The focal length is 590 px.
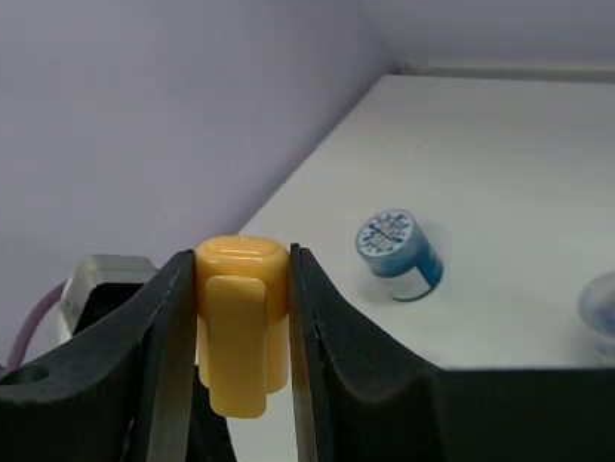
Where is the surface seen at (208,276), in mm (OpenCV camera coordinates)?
(-23, 10, 134)

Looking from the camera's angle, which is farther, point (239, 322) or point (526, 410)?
point (239, 322)

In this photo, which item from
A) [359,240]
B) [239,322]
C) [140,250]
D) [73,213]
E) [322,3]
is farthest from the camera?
[322,3]

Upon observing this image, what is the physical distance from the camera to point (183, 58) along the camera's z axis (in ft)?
2.493

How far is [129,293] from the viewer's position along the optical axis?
29.7 centimetres

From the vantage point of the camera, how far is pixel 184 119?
30.84 inches

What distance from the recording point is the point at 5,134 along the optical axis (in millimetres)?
657

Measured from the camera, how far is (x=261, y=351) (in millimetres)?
141

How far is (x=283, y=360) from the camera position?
147mm

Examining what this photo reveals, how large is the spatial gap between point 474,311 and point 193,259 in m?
0.460

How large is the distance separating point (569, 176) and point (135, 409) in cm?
60.3

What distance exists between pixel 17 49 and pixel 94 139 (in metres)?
0.139

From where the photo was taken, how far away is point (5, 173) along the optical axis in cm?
66.9

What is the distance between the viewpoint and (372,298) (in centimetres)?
63.0

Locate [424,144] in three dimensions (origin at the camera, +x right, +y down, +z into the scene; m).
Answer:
(0.151, -0.113, 0.766)

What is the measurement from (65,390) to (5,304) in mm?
736

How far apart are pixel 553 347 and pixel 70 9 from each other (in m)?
0.622

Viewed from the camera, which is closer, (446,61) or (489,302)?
(489,302)

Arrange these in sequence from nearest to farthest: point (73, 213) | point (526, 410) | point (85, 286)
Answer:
point (526, 410) < point (85, 286) < point (73, 213)

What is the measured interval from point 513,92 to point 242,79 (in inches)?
14.24

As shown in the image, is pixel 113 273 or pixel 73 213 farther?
pixel 73 213

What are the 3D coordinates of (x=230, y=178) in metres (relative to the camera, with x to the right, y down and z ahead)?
(-0.113, -0.077, 0.849)

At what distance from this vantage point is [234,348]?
0.141 meters
